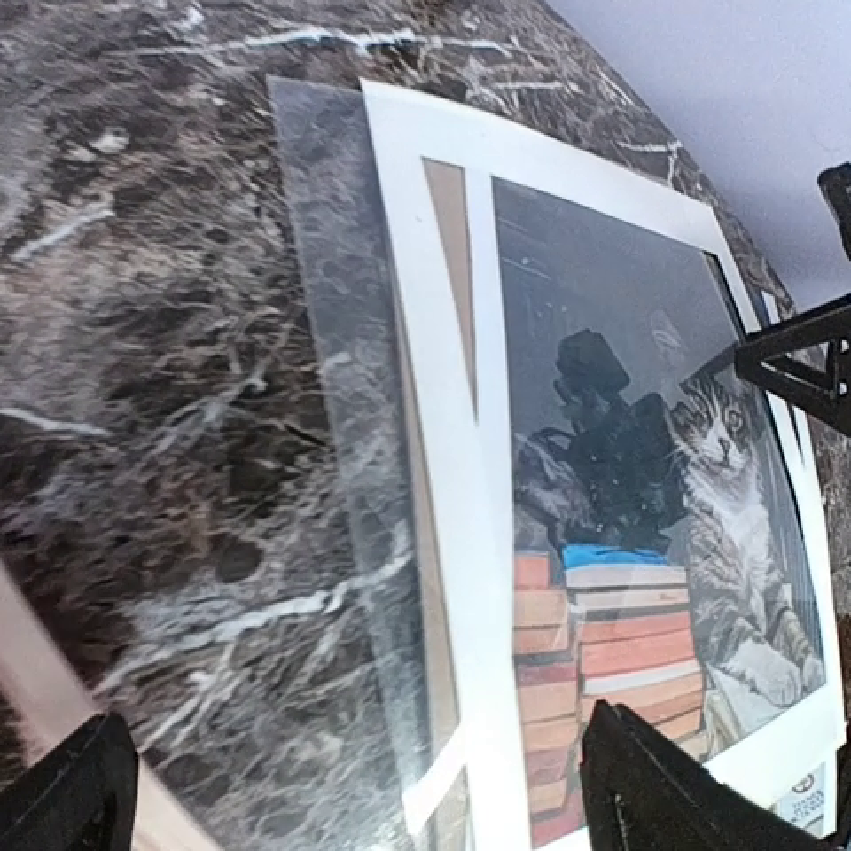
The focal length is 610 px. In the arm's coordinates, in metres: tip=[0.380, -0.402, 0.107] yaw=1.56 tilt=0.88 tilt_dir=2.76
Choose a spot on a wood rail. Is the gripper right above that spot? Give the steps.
Wood rail: at (29, 669)
Spot straight below the gripper: (238, 710)
Error right in the picture ≈ -0.061 m
Error up in the picture ≈ 0.008 m
Picture right, in the arm's axes = (cos(yaw), sin(yaw)) = (cos(1.56), sin(1.56)) = (0.011, 1.000)
Picture up, in the arm's axes = (-sin(yaw), cos(yaw)) = (-1.000, 0.011)
Move = error right · picture right + error up · picture up = -0.061 · (0.011, 1.000) + 0.008 · (-1.000, 0.011) = (-0.009, -0.061) m
Goal = tip + move = (0.380, -0.402) + (-0.009, -0.061) = (0.371, -0.463) m
Length of the move = √((-0.009)² + (-0.061)²) = 0.062 m
Lined up (within 0.02 m)? 0.062 ≥ 0.02, so no
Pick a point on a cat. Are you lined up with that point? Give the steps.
Cat: at (749, 633)
Spot straight below the gripper: (238, 710)
Error right in the picture ≈ 0.265 m
Error up in the picture ≈ 0.011 m
Picture right, in the arm's axes = (cos(yaw), sin(yaw)) = (cos(1.56), sin(1.56)) = (0.011, 1.000)
Picture up, in the arm's axes = (-sin(yaw), cos(yaw)) = (-1.000, 0.011)
Move = error right · picture right + error up · picture up = 0.265 · (0.011, 1.000) + 0.011 · (-1.000, 0.011) = (-0.008, 0.265) m
Goal = tip + move = (0.380, -0.402) + (-0.008, 0.265) = (0.372, -0.137) m
Length of the move = √((-0.008)² + 0.265²) = 0.265 m
Lined up (within 0.02 m)? 0.265 ≥ 0.02, so no
